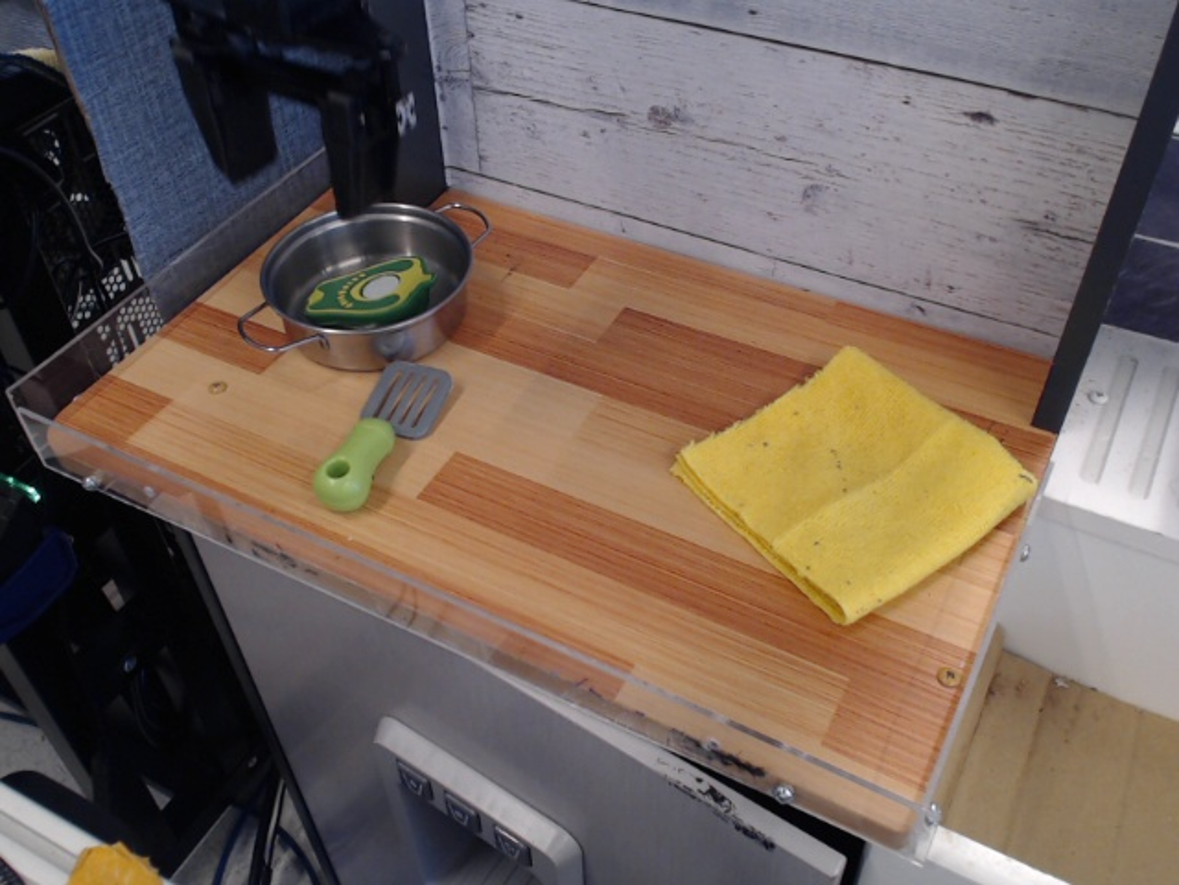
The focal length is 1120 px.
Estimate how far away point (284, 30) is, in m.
0.372
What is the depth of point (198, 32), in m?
0.402
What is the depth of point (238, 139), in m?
0.425
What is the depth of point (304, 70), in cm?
39.6
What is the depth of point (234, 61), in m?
0.401
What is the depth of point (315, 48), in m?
0.372
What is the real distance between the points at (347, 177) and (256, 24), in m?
0.057
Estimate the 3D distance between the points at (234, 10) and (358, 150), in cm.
6.0
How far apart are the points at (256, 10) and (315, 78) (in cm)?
2.9
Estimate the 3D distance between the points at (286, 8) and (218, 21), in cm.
3.2
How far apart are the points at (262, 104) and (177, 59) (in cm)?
3.7
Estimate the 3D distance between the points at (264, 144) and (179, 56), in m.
0.048
